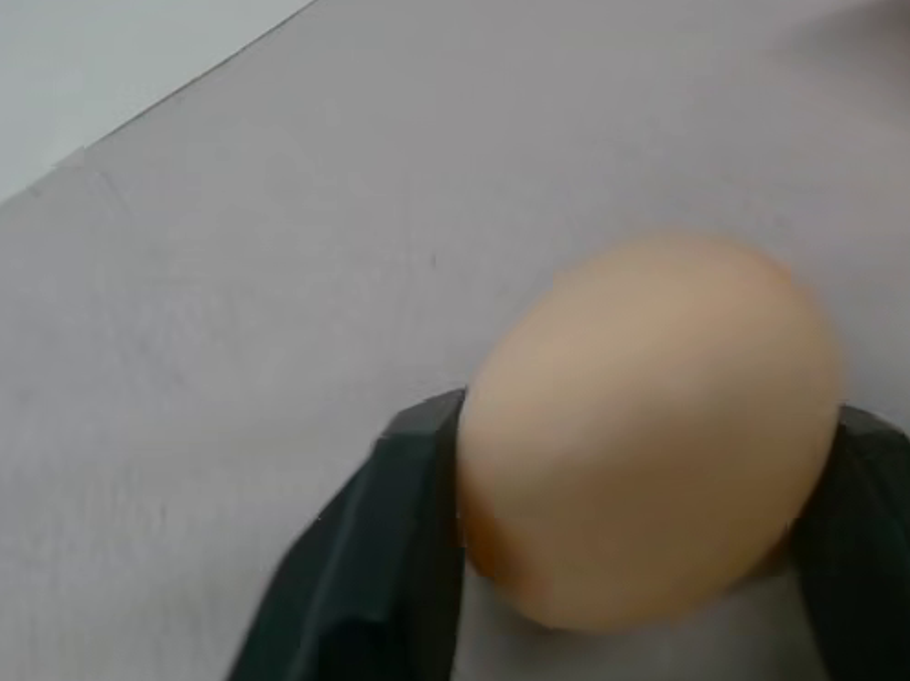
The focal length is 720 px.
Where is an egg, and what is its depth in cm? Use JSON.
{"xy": [649, 429], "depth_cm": 7.3}
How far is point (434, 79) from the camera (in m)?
0.146
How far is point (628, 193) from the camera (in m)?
0.126
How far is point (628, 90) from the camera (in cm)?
13.7
